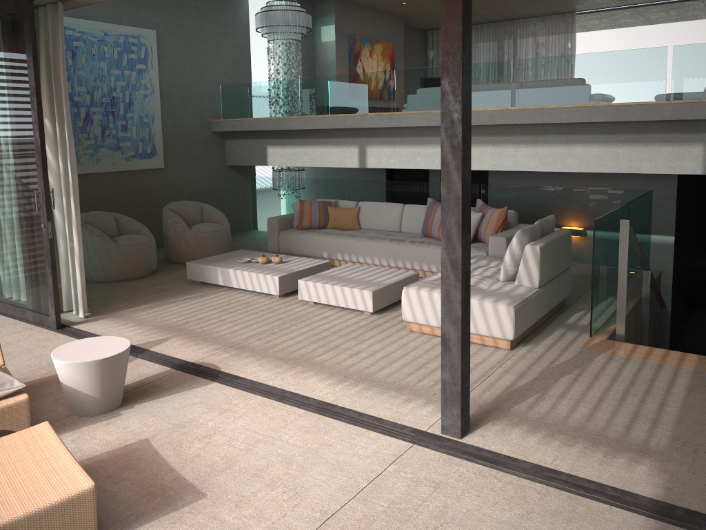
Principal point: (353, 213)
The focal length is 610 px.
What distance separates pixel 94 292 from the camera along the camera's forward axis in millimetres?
6796

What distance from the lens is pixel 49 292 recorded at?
5.50 m

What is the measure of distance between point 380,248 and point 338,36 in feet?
20.0

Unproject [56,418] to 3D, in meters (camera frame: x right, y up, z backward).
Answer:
(-1.85, -1.28, -3.81)

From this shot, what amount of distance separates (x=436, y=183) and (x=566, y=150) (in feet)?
6.83

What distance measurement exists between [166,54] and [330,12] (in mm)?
3844

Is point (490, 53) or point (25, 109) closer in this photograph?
point (25, 109)

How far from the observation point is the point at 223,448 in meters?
3.41

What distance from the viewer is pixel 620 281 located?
16.2ft

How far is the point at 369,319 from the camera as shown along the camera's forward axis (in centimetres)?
562

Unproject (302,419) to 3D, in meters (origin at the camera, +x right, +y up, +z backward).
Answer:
(-0.31, -1.26, -3.73)

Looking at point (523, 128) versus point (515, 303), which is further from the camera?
point (523, 128)

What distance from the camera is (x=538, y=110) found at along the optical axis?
701cm

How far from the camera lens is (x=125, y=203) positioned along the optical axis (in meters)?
8.88

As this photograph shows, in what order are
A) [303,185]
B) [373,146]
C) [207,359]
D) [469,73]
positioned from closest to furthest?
[469,73] < [207,359] < [373,146] < [303,185]

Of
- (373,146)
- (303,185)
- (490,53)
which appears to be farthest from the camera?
(490,53)

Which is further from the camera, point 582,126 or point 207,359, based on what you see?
point 582,126

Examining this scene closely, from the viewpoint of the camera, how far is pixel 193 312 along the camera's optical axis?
19.5ft

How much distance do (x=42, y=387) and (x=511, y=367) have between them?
3.35 metres

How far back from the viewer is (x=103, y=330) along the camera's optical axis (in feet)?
18.0

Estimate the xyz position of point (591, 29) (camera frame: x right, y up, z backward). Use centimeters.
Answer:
(637, 491, -1624)

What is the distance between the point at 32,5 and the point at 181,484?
4.19 m

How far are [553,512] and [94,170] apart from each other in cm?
746
